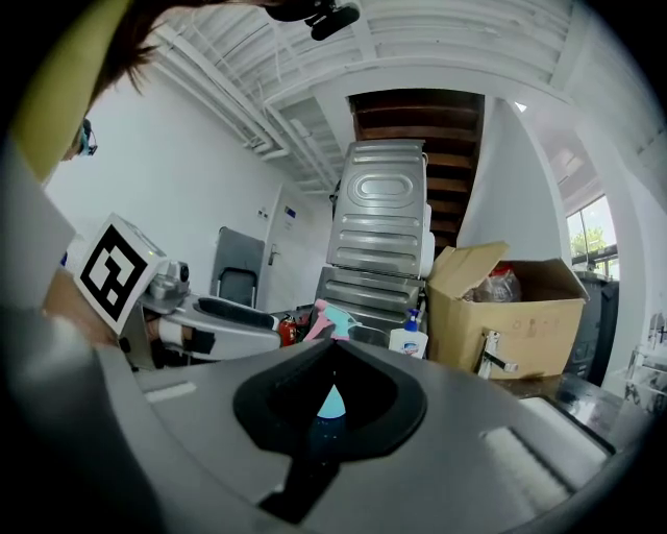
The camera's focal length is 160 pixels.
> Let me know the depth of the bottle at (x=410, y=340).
approximately 32.6 centimetres
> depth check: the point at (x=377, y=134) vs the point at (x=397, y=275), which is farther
the point at (x=377, y=134)
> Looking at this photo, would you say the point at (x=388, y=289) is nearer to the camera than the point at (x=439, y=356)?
no
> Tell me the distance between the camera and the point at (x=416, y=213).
approximately 69.5 centimetres
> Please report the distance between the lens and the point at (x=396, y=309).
approximately 67.2 centimetres
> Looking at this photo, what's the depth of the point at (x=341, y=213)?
approximately 83.2 centimetres
